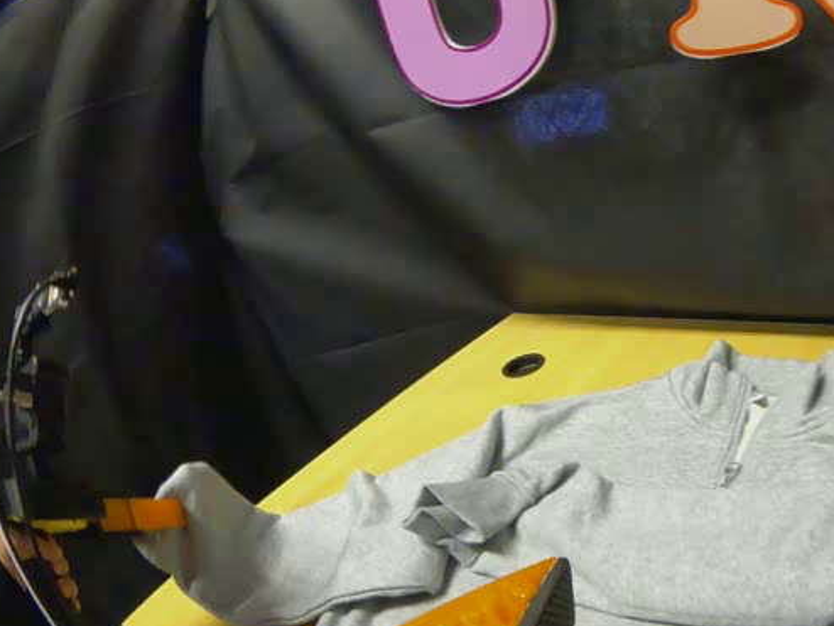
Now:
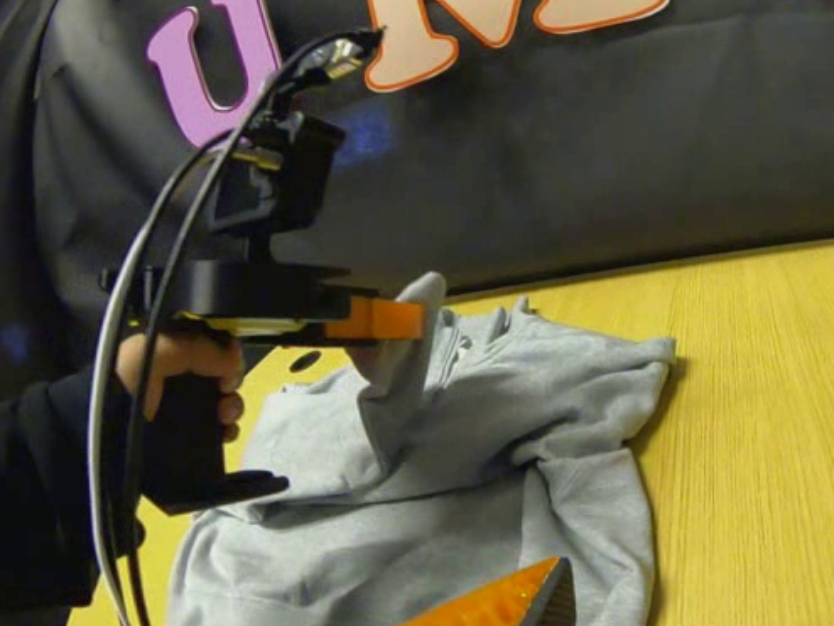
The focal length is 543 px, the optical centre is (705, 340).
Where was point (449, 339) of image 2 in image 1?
[737, 384]
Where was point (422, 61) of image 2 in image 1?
[754, 28]
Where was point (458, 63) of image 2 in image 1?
[797, 40]
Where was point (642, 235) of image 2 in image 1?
out of view
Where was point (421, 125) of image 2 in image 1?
[734, 110]
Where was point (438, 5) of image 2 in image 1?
out of view
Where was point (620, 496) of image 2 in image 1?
out of view
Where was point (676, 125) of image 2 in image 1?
out of view
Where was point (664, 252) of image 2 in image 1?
out of view
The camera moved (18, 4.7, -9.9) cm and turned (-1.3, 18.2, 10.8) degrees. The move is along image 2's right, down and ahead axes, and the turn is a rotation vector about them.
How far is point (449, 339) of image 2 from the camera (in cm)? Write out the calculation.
Match in image 1: (737, 384)
Lens distortion: too large to triangulate
Estimated depth ~ 58.0 cm
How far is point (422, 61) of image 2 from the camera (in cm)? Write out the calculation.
Match in image 1: (754, 28)
Lens distortion: too large to triangulate
Estimated depth ~ 50.8 cm
